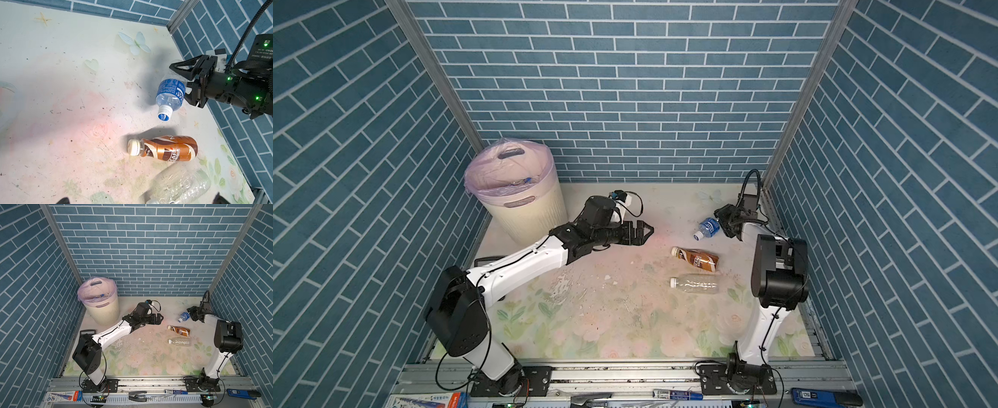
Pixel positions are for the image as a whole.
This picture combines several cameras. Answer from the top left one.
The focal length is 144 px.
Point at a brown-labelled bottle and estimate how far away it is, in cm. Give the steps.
Position in the image: (165, 149)
Opposite edges: (127, 146), (197, 149)
Span in pixels = √((197 − 127)² + (149 − 146)²) = 70 px
Physical span ≈ 16.9 cm
Distance from the camera = focal length × physical span / span in pixels = 144 × 16.9 / 70 = 34.8 cm
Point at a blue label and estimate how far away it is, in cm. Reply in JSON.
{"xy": [171, 90], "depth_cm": 32.4}
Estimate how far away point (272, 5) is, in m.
0.418
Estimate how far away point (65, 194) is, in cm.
24.0
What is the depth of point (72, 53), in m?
0.337
